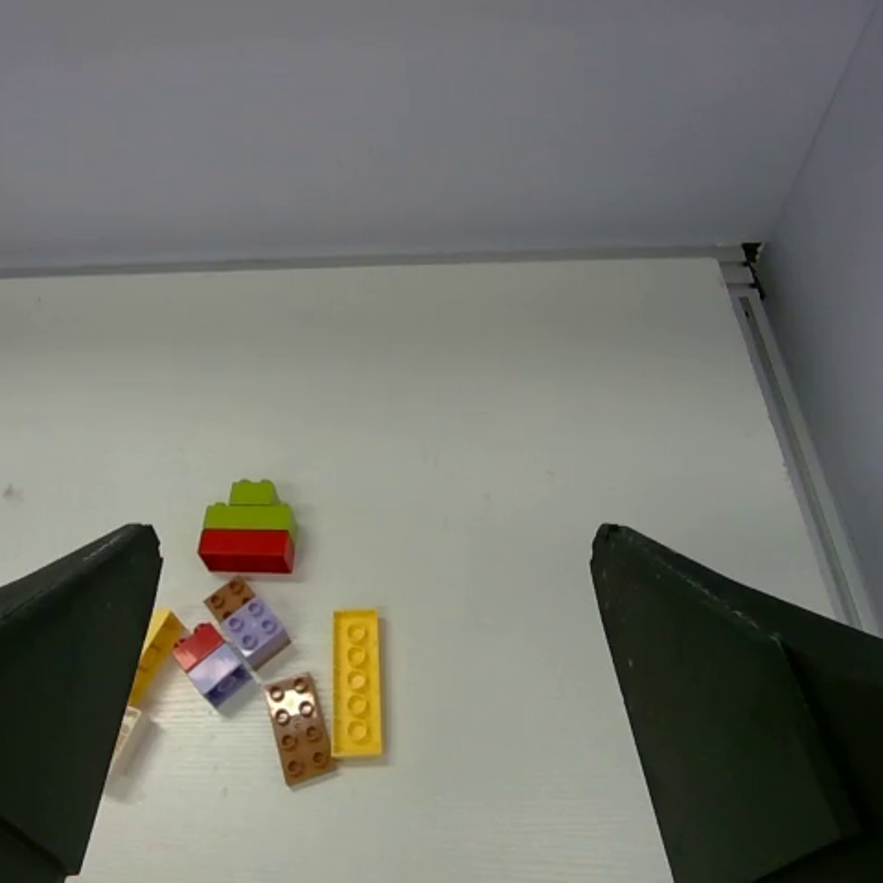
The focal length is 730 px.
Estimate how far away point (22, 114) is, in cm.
62.1
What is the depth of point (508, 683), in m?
0.471
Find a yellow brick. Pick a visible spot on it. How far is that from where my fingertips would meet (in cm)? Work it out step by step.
Where the fingertips would meet: at (371, 540), depth ~ 14.9 cm
Yellow brick: at (354, 626), depth ~ 49.5 cm
Ahead = object depth - fingertip depth = 49.5 - 14.9 = 34.6 cm
Right of the fingertips ~ -1.1 cm
Down from the fingertips ~ 10.7 cm
Straight-line distance = sqrt(ahead**2 + right**2 + down**2) = sqrt(34.6**2 + (-1.1)**2 + 10.7**2) = 36.2 cm
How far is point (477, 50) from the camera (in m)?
0.559
